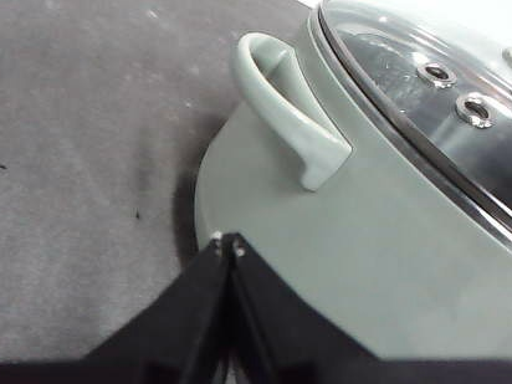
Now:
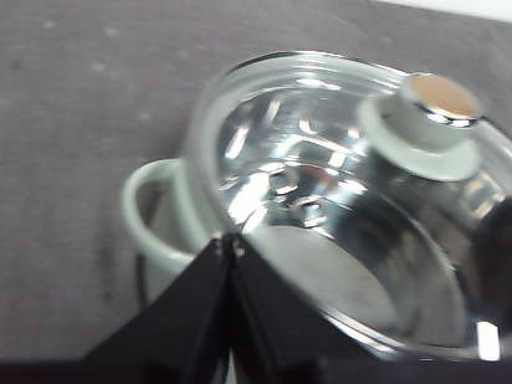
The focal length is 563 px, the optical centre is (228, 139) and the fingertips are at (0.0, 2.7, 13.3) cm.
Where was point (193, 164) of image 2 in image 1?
[305, 58]
